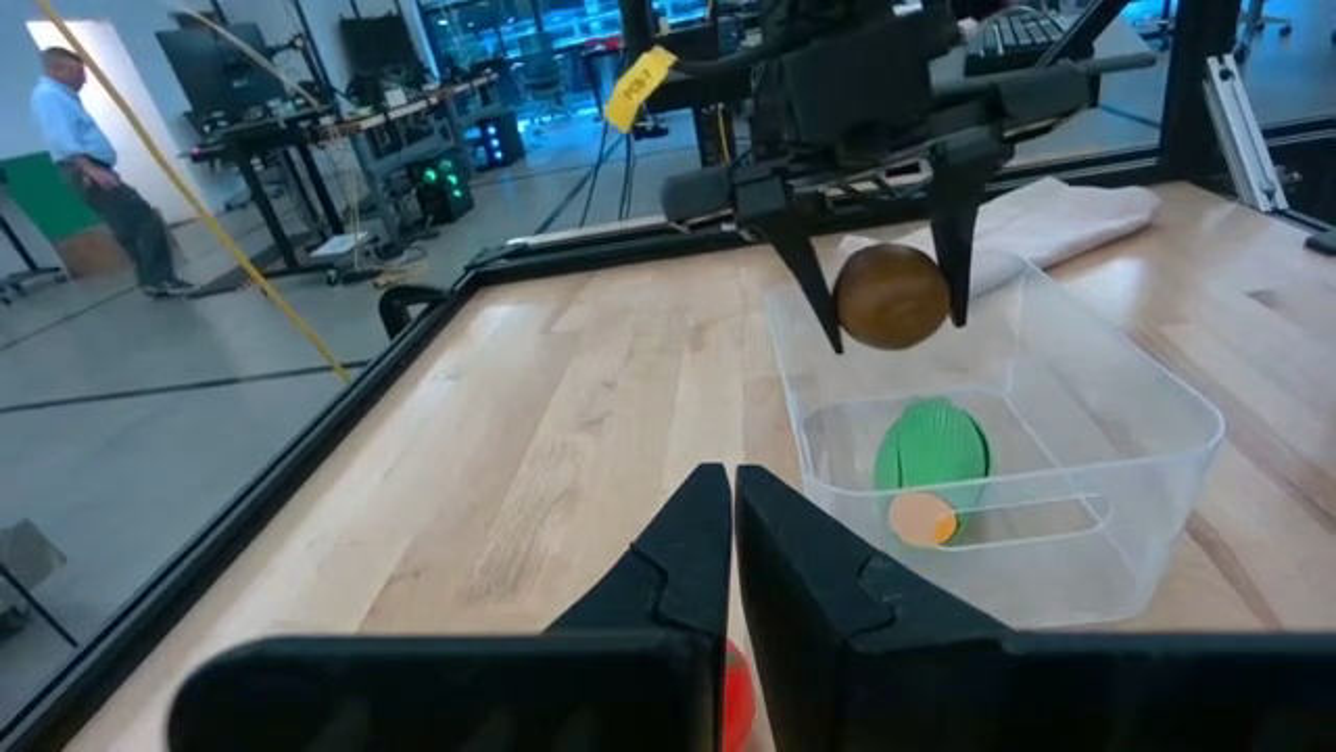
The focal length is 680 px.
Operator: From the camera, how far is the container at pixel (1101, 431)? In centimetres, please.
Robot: 31.1 centimetres
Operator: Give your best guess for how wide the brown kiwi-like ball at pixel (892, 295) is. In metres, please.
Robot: 0.052 metres
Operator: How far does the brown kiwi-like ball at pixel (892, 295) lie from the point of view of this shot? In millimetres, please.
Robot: 307 millimetres
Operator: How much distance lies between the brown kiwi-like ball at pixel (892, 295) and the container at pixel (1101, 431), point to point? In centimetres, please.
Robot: 11.7 centimetres
